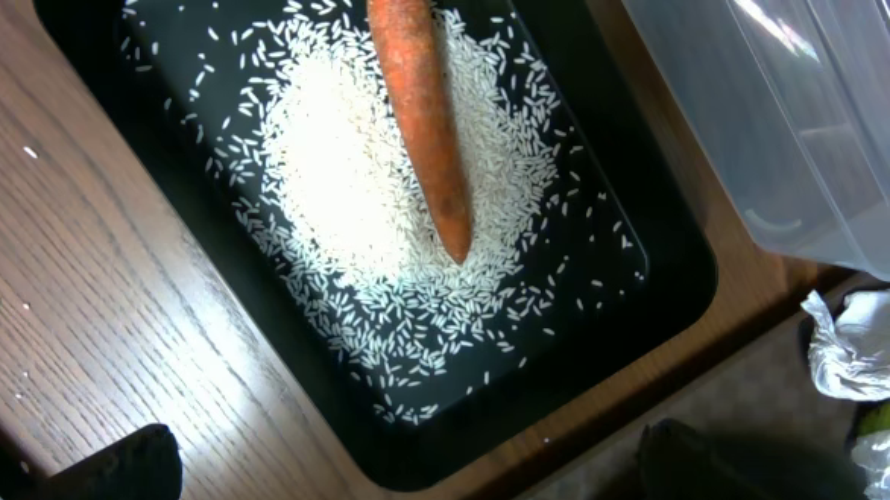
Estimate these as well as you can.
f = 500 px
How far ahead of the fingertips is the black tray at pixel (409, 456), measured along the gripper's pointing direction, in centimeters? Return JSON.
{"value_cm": 11.3}
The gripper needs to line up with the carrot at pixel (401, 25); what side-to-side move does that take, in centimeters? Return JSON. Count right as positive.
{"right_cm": -0.2}
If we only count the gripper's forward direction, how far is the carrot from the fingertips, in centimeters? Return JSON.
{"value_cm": 15.8}
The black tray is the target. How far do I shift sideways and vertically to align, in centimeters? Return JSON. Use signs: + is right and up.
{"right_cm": 0.1, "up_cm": -12.1}
